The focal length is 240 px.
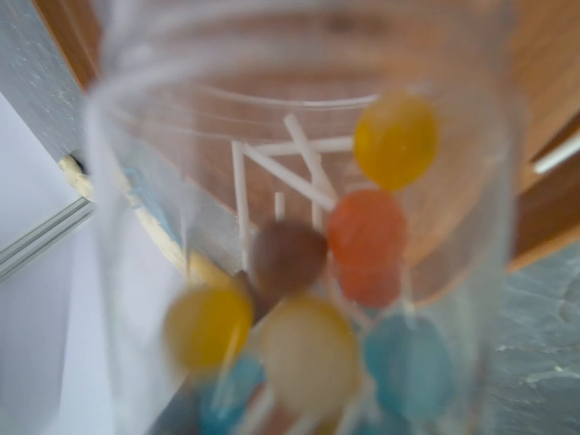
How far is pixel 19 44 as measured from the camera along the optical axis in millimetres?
187

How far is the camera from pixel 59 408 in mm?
424

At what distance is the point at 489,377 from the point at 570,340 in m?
0.061

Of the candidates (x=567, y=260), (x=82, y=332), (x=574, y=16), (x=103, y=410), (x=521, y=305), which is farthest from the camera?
(x=82, y=332)

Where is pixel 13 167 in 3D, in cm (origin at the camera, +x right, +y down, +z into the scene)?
(-48.5, -8.3, 42.2)

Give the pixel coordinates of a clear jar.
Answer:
(494, 188)

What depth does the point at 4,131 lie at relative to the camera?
38.3 centimetres

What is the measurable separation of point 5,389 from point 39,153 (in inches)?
15.31

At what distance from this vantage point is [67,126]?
25.4 centimetres

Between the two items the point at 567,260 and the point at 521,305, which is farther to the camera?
the point at 521,305

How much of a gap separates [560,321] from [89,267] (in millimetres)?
699

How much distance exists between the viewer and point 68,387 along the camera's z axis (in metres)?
0.438

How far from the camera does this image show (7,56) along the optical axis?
0.216m

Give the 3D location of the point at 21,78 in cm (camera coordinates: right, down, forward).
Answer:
(-25.9, -12.6, 23.2)

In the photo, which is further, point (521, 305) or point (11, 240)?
point (11, 240)

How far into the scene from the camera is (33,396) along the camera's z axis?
0.423 meters

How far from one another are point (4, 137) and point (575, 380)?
675 mm

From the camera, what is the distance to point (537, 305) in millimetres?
94
